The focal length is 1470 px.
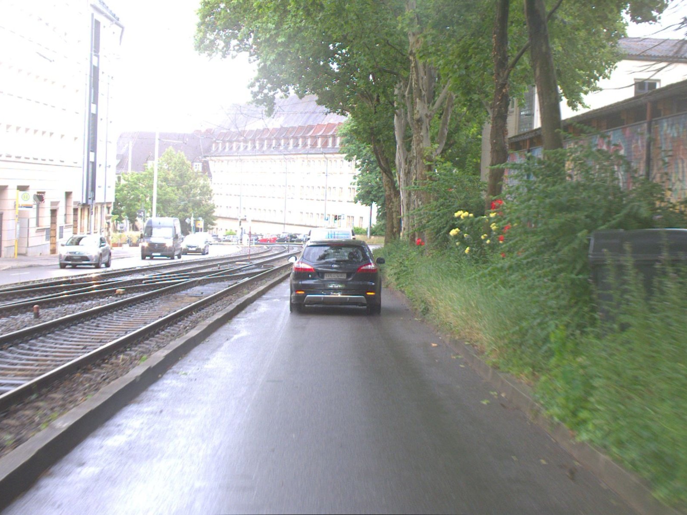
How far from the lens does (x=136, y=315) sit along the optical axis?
2754 centimetres

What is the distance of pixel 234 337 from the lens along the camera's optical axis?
22302mm

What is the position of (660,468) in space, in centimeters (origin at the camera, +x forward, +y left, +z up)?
(839, -180, -119)

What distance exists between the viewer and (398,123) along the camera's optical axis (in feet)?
227

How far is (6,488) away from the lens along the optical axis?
933 centimetres

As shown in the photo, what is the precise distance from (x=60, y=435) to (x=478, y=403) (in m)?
4.47

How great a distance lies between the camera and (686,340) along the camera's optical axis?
900 centimetres

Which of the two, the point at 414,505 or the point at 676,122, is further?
the point at 676,122

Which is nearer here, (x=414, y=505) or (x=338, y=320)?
(x=414, y=505)

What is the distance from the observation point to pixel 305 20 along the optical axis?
54.7 metres

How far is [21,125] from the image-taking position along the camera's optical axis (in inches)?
2855

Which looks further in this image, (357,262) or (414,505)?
(357,262)

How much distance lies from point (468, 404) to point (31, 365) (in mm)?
6284

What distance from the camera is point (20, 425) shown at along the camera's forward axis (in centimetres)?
1246

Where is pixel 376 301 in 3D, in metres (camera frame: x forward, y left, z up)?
(28.06, -0.63, -0.83)

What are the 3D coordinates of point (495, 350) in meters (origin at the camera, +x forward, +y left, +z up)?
(17.46, -1.81, -1.09)

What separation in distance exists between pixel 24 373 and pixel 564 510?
31.8 ft

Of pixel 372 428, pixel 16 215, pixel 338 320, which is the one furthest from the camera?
pixel 16 215

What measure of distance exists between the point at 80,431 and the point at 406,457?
9.10 feet

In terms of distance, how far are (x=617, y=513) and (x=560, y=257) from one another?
31.6ft

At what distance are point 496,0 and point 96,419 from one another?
24402 millimetres

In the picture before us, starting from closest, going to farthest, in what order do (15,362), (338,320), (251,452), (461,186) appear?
(251,452) → (15,362) → (338,320) → (461,186)

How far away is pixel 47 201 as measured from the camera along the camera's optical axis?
77.9 meters
